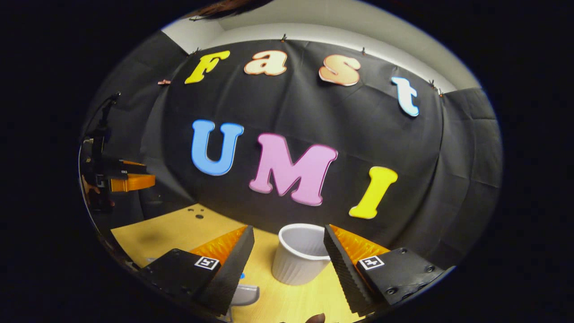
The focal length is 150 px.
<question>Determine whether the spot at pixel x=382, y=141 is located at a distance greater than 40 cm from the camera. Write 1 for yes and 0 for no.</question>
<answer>1</answer>
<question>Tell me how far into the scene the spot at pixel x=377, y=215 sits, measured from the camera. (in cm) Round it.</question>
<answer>approximately 55 cm</answer>
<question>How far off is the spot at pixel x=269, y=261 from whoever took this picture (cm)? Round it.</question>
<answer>approximately 49 cm</answer>
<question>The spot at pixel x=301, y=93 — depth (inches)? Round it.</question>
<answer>approximately 22 in</answer>
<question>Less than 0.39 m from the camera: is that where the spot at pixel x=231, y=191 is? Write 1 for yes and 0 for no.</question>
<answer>0</answer>
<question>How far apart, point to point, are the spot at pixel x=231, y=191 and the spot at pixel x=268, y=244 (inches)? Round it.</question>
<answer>approximately 14 in</answer>
